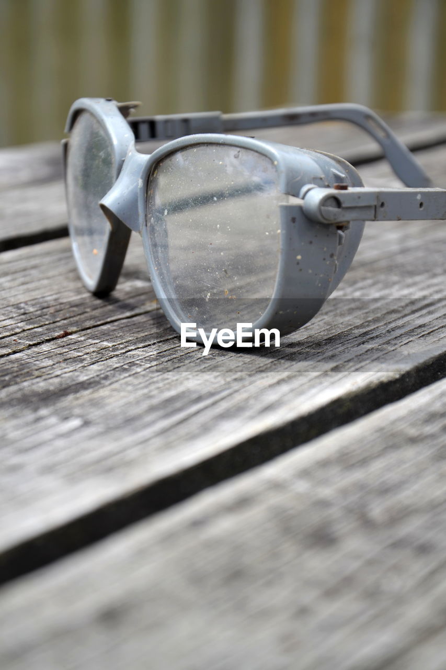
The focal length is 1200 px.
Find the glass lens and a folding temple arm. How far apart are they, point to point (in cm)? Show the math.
Glass lens: at (215, 232), depth ≈ 35.6 cm
Folding temple arm: at (285, 119), depth ≈ 53.2 cm
Gap across the image ≈ 7.2 cm
Depth gap = 53.2 − 35.6 = 17.6 cm
Total distance = √(gap across the image² + depth gap²) = √(7.2² + 17.6²) = 19.0 cm
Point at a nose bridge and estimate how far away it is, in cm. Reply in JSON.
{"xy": [126, 191], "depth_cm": 37.8}
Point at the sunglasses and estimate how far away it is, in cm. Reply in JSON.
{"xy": [228, 210], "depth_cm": 35.0}
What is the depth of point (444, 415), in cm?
30.9
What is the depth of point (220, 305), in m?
0.357
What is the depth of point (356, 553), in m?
0.264
